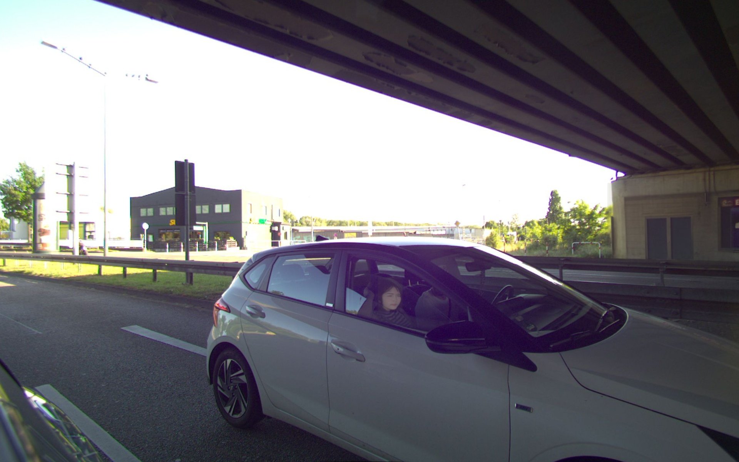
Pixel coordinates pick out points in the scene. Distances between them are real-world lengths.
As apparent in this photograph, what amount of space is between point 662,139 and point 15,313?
67.2 feet

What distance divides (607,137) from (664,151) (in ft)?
25.0

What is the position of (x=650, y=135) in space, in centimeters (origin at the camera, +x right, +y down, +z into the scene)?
(1056, -337, 1413)

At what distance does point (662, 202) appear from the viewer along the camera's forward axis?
2008 centimetres

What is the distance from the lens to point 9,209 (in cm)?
4282

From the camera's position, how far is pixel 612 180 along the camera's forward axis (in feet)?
71.9

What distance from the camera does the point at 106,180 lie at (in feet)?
62.9

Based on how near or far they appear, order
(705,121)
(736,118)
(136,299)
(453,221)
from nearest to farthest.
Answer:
(136,299), (736,118), (705,121), (453,221)

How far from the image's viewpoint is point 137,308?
329 inches

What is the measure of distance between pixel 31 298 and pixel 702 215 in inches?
1066

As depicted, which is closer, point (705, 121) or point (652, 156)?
point (705, 121)

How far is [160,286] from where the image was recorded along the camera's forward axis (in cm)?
1048

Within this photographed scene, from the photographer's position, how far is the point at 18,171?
4324 centimetres

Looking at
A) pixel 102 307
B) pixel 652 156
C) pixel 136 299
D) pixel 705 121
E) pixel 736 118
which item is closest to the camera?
pixel 102 307

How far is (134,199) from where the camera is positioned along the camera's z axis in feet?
173

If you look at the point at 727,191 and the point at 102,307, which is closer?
the point at 102,307

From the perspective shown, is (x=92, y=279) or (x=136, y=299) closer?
(x=136, y=299)

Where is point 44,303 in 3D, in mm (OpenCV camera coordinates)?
(-7602, 1700, 9137)

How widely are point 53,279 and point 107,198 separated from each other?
6.78 metres

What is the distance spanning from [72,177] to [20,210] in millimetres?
31613

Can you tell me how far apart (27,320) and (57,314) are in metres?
0.57

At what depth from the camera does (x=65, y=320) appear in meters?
7.10

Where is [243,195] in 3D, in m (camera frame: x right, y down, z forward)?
(-15.16, -4.26, 48.23)
